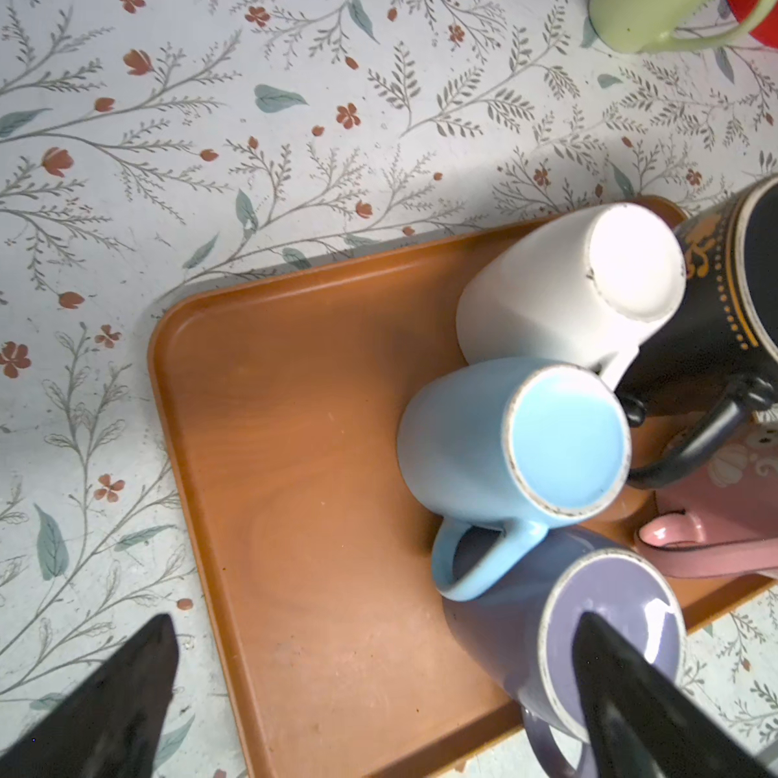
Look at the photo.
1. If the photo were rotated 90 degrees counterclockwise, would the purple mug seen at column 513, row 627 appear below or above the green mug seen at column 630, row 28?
Below
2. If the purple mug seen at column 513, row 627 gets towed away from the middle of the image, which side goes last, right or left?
Left
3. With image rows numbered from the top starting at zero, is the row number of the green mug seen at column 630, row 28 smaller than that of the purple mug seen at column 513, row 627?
Yes
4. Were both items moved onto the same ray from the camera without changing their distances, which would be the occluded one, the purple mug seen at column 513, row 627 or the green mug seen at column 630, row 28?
The green mug
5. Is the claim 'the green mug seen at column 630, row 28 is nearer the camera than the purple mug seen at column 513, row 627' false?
Yes
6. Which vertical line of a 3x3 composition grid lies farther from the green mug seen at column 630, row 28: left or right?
Left
